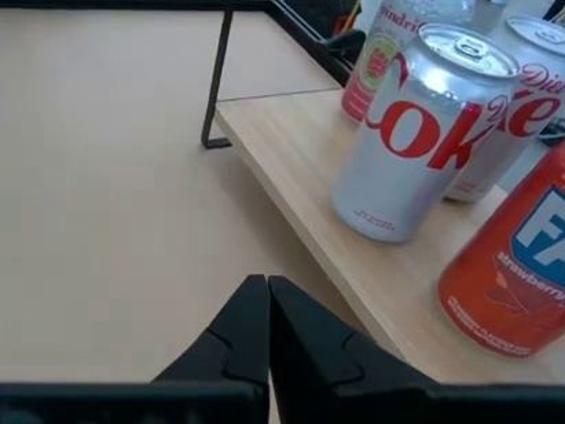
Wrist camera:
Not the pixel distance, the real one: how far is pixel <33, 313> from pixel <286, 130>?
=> I'd say 0.232 metres.
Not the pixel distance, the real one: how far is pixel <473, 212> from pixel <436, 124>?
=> I'd say 0.141 metres.
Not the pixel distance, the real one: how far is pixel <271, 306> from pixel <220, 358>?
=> I'd say 0.025 metres.
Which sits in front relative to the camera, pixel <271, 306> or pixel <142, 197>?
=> Pixel <271, 306> is closer to the camera.
